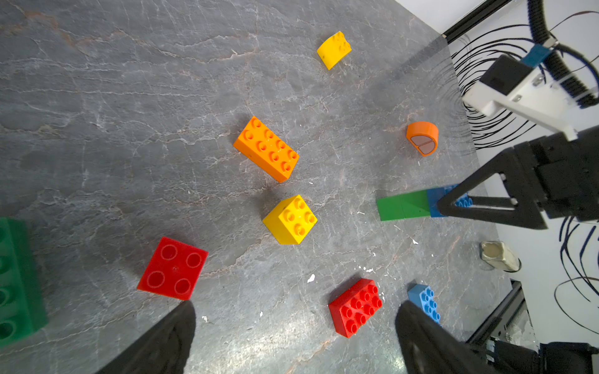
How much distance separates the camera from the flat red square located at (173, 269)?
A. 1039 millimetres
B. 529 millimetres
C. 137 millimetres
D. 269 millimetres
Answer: C
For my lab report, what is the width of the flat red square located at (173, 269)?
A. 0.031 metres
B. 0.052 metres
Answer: A
